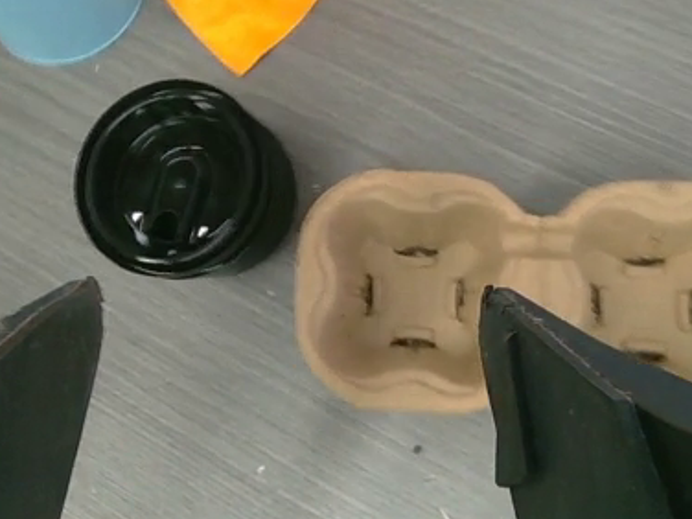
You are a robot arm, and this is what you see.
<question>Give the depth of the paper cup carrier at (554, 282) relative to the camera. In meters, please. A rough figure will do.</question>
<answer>Somewhere near 0.32 m.</answer>
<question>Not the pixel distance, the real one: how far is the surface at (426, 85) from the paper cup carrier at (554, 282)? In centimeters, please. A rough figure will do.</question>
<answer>~15 cm</answer>
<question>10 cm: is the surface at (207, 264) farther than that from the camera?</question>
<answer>yes</answer>
